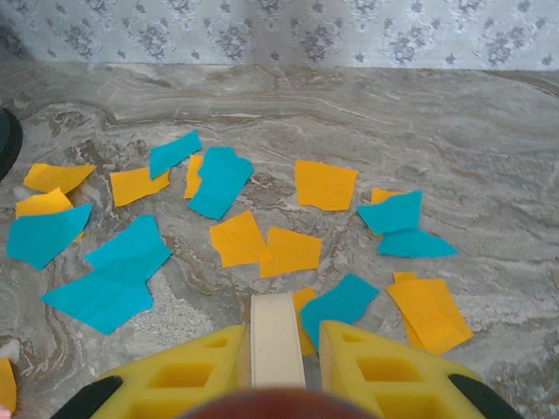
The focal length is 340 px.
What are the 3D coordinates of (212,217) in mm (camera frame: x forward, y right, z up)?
(340, -68, -8)

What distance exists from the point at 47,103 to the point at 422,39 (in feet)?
1.675

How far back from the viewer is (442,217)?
1.061ft

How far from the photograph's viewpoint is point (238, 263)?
1.021ft

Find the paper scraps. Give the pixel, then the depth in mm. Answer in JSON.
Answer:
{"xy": [237, 240], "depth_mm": 325}

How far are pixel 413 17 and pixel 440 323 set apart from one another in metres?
0.353

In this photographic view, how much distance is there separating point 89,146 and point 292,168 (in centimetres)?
25.3

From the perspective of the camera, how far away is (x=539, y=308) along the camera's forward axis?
10.61 inches

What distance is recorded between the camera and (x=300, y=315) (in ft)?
0.909

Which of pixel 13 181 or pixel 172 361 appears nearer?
pixel 172 361

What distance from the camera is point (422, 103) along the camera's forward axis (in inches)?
16.41

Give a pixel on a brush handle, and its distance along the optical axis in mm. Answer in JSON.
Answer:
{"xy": [277, 309], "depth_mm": 103}

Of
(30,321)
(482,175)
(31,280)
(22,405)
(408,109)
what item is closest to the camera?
(22,405)

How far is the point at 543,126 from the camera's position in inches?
15.01

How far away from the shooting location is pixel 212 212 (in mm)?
343

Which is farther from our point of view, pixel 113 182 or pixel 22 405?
pixel 113 182

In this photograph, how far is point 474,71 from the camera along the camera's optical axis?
0.446 meters

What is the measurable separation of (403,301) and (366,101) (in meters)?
0.258

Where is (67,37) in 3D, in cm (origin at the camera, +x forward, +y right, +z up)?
(49.5, -31.2, 25.2)
